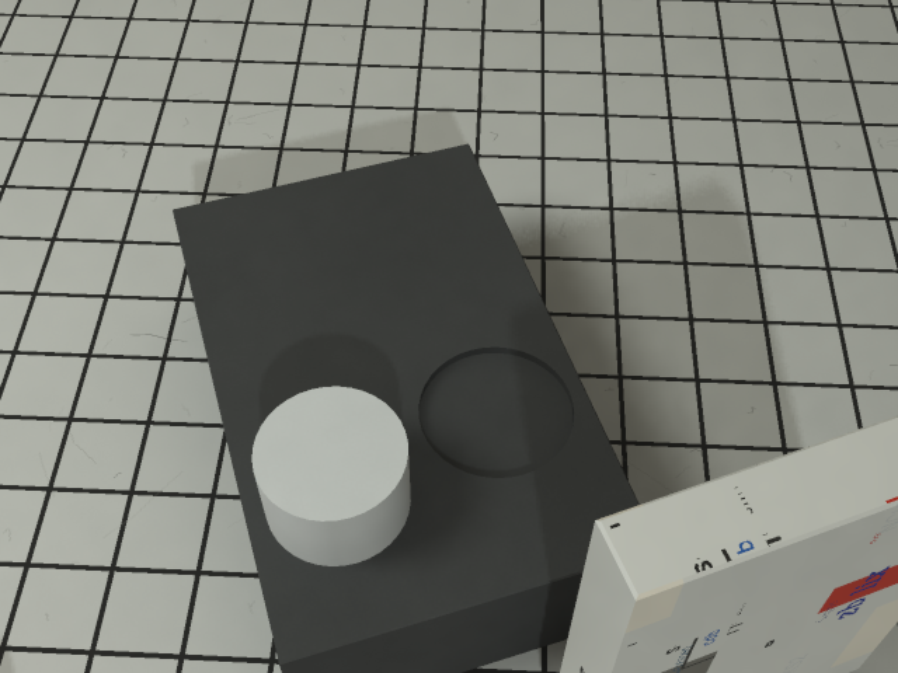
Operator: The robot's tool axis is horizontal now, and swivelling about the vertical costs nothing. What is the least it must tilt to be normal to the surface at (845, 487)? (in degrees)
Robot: Around 90°
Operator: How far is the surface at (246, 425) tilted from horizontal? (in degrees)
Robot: Around 0°
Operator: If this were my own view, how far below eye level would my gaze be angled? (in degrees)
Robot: Around 53°
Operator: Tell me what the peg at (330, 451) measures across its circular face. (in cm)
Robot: Around 4.2 cm
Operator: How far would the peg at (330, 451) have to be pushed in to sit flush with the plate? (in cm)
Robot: Around 2.7 cm
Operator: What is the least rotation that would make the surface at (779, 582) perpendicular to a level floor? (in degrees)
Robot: Around 0°
